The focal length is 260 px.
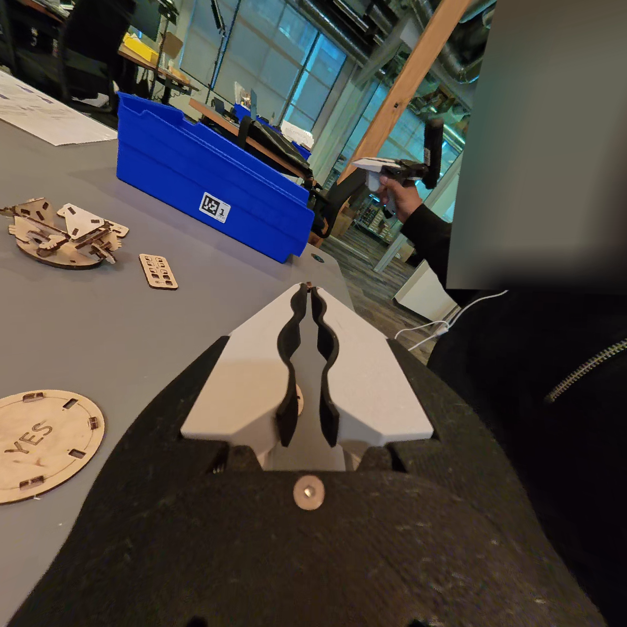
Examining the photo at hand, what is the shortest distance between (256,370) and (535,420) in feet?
0.792

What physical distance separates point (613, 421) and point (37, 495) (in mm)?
316

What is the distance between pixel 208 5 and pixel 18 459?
7.476m

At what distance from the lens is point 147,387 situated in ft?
0.565

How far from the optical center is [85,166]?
353 mm

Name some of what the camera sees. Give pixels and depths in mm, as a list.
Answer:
- partly built wooden model (64, 234): 193 mm
- small slotted plate (158, 271): 262 mm
- round wooden disc (44, 444): 123 mm
- blue bin (203, 190): 383 mm
- printed sheet (44, 119): 392 mm
- grey table (136, 339): 194 mm

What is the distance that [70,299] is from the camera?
0.191 meters

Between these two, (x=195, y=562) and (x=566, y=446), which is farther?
(x=566, y=446)

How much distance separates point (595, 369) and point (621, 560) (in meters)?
0.111

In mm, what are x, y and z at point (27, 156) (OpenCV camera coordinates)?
(-323, -177, 297)

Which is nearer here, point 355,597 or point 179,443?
point 355,597

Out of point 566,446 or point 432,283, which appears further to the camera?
point 432,283

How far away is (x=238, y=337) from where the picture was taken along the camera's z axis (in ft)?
0.313

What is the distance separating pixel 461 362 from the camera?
0.298m

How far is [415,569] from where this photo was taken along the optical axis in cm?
4.1

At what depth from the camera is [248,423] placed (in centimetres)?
6.6

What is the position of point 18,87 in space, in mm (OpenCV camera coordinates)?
(-483, -370, 431)

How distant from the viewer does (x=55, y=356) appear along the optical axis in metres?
0.157
